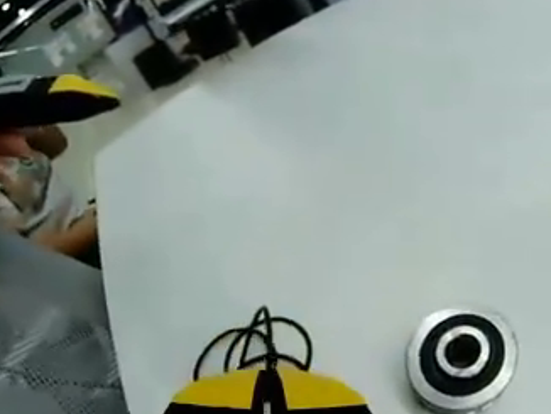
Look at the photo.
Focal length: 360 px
Estimate, in the real 3D scene, the distance from the point at (394, 399) to the point at (301, 386). Use a full sentence. The point at (394, 399) and the point at (301, 386) sit about 0.058 metres from each other.
Which is nearer in depth, the point at (394, 168) or the point at (301, 386)? Use a full sentence. Between the point at (394, 168) and the point at (301, 386), the lens is nearest to the point at (301, 386).
Let me know the depth of the point at (252, 364). Use a full sentence. The point at (252, 364) is at a depth of 0.157 metres.
